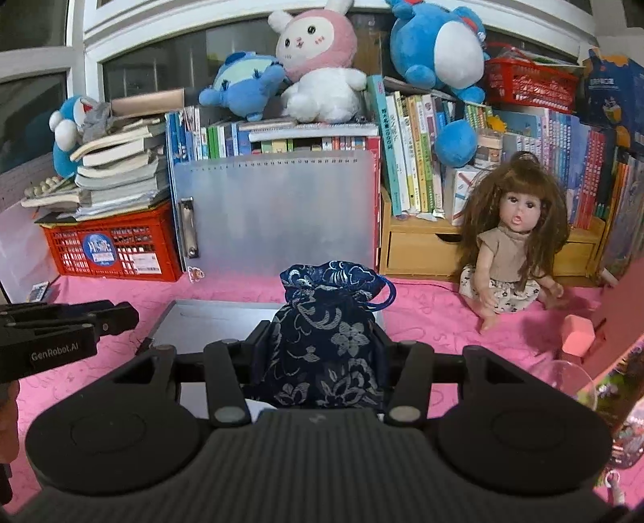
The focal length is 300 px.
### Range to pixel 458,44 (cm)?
37 cm.

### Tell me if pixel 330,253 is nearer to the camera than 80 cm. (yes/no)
Yes.

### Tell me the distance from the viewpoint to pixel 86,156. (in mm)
396 mm.

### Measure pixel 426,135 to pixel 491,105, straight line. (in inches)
7 in.

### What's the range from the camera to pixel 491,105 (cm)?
47 cm.

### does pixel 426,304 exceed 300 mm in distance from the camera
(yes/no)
Yes.

